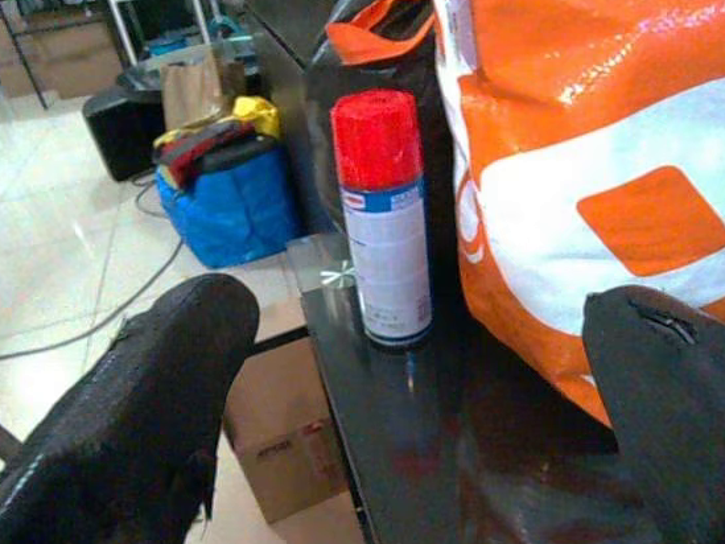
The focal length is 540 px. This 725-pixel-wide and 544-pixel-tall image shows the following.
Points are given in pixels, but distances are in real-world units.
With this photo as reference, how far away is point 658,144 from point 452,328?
9.88 inches

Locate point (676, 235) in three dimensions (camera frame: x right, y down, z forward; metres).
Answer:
(0.148, -0.017, 0.248)

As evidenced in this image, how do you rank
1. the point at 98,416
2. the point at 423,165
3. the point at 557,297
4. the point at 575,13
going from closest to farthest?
1. the point at 98,416
2. the point at 575,13
3. the point at 557,297
4. the point at 423,165

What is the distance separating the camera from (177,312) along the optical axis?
0.261ft

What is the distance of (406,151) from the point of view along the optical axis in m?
0.353

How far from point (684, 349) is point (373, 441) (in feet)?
1.116

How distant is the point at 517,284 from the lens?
313 mm

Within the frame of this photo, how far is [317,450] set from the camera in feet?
2.770

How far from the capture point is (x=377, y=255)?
383 mm

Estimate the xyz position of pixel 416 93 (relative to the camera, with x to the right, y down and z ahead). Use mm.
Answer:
(38, -125, 374)

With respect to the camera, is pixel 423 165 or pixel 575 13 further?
pixel 423 165

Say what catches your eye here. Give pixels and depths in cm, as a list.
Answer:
- red-capped spray can (382, 219): 37.2 cm

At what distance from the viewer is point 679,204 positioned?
0.794ft

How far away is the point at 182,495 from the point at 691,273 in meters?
0.259

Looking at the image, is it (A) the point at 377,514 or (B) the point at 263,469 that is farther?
(B) the point at 263,469

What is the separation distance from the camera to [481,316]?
394 mm

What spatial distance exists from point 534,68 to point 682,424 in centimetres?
22.1

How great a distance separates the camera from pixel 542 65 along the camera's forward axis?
24.9 centimetres
